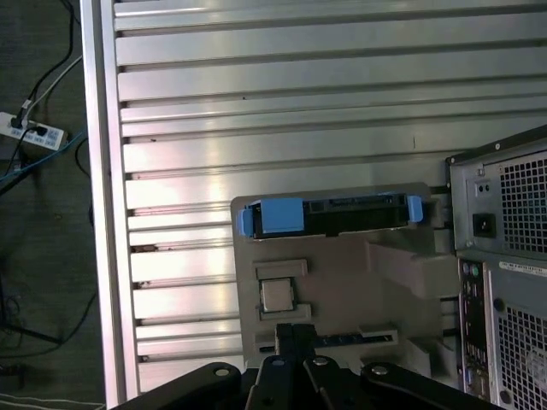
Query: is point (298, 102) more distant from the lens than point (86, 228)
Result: No
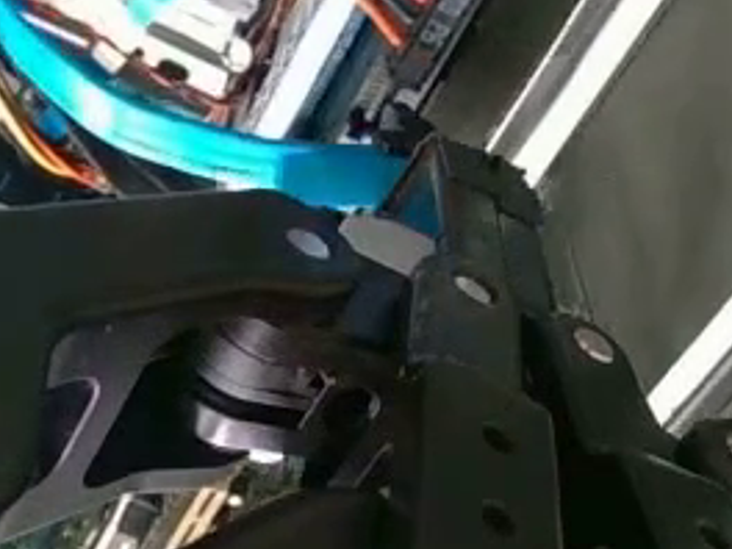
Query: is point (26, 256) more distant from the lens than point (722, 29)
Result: No
